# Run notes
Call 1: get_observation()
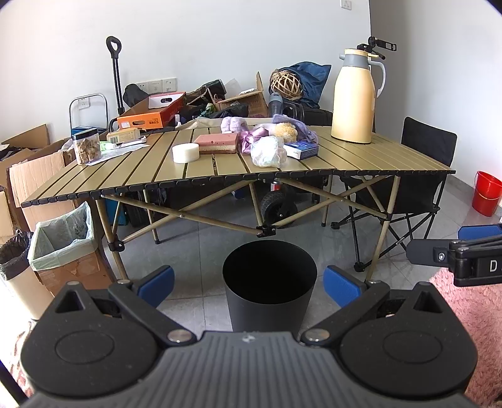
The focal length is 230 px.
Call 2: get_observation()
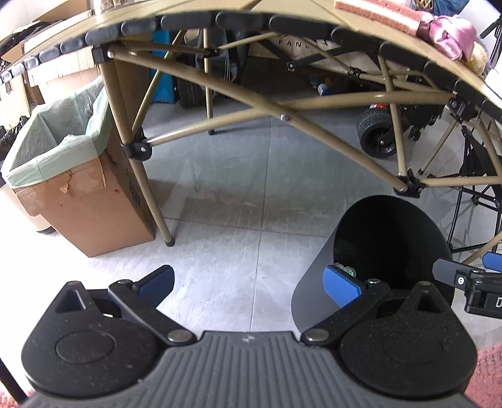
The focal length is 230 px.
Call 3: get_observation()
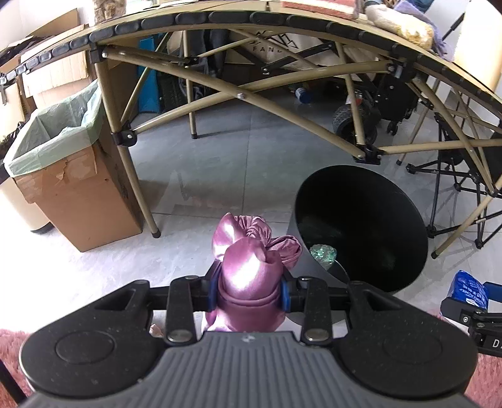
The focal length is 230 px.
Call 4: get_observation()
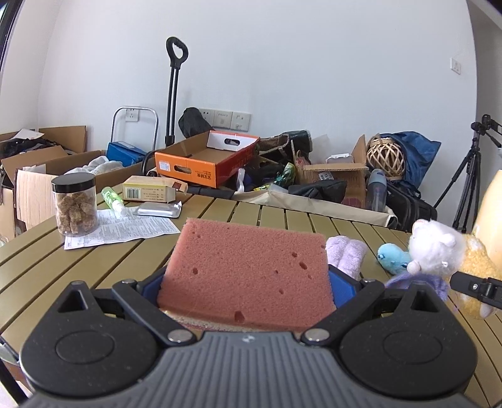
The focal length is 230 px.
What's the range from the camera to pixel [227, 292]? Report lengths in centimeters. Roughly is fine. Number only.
11
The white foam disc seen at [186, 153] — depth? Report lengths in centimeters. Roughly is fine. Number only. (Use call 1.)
48
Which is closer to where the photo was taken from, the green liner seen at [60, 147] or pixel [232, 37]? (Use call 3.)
green liner seen at [60, 147]
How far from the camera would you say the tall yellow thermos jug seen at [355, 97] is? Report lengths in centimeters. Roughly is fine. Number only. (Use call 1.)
61
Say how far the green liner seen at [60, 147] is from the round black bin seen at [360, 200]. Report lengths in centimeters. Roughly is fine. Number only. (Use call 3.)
54
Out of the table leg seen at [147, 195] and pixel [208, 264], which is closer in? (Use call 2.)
table leg seen at [147, 195]
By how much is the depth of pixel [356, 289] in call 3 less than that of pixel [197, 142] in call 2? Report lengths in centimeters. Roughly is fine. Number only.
66
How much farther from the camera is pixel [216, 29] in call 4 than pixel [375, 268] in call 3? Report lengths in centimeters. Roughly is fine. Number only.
50
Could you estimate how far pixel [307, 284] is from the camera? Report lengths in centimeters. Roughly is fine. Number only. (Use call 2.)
37
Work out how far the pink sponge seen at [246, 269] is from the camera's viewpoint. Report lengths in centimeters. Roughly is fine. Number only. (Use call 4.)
12
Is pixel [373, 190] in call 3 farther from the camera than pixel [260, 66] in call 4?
no
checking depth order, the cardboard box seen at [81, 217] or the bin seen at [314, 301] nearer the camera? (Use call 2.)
bin
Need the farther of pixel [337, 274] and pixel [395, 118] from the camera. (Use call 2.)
pixel [395, 118]
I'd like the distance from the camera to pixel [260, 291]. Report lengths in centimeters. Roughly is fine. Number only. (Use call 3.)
10
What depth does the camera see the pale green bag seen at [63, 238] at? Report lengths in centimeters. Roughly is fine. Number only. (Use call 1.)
60
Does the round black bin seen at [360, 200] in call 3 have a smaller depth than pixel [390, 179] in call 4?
yes
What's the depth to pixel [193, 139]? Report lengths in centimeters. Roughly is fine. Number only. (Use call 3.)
82
